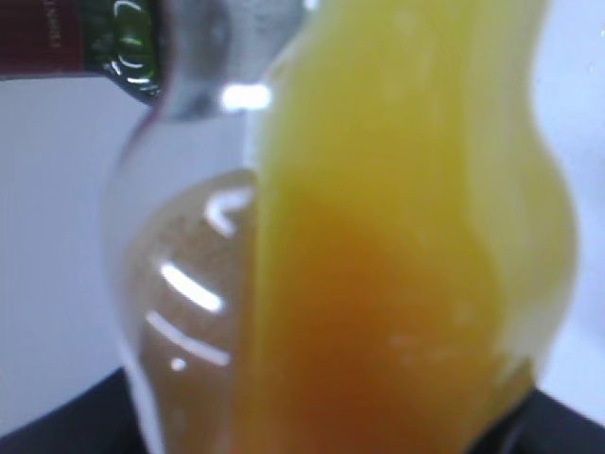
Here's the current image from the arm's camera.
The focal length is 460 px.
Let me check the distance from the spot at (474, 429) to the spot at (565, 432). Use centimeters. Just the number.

1.5

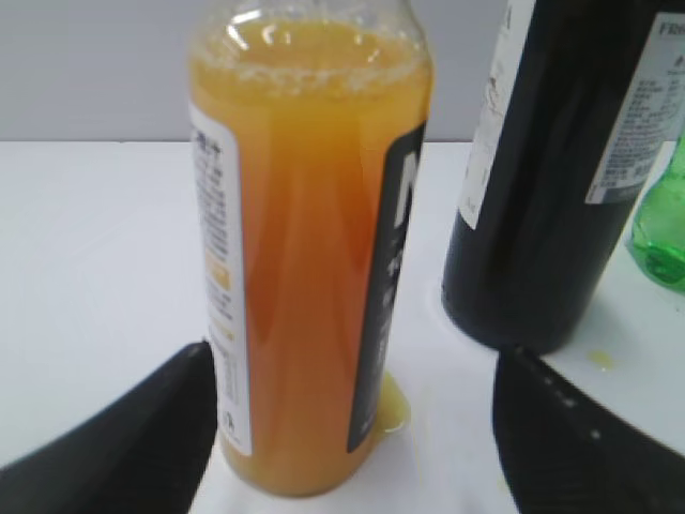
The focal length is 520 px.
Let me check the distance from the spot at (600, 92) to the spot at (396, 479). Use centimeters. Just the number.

13.2

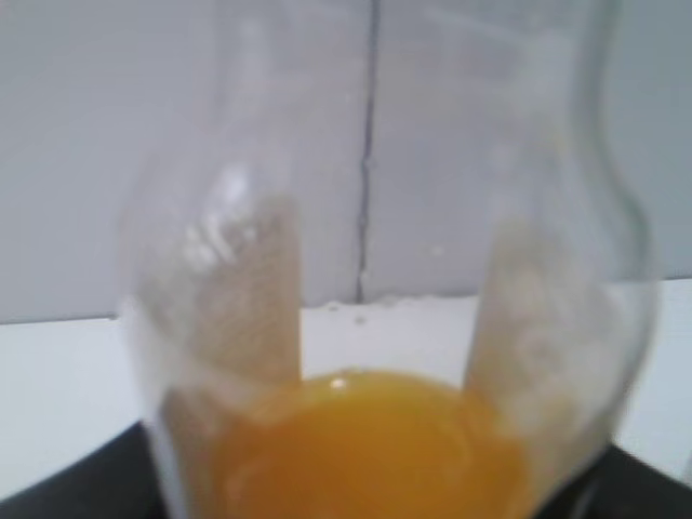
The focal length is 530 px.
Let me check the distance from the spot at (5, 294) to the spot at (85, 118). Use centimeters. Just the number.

9.7

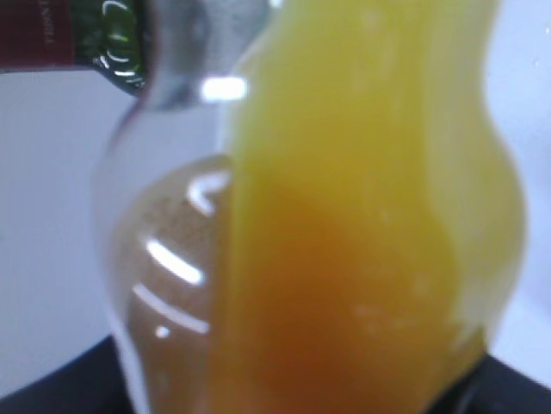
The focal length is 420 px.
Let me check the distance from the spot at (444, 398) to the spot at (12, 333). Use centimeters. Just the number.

38.2

